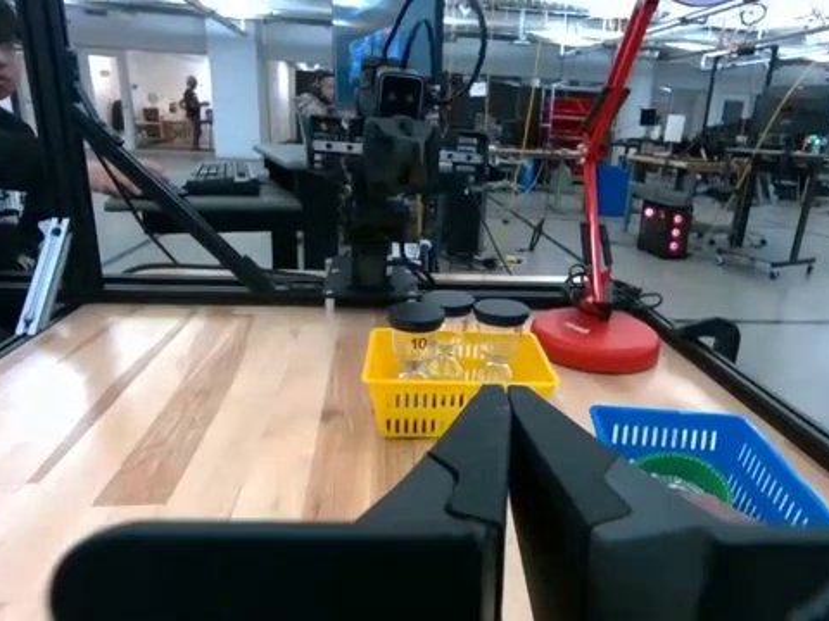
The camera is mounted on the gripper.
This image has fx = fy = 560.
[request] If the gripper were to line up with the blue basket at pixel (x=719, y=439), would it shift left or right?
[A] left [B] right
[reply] B
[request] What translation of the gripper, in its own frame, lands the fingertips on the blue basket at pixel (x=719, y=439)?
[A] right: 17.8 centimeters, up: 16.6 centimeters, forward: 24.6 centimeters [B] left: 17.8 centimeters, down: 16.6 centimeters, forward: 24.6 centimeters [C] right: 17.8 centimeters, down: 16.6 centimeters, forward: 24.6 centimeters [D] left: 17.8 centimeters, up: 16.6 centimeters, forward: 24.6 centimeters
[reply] C
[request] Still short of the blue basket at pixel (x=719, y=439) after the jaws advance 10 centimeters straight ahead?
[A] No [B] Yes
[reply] B
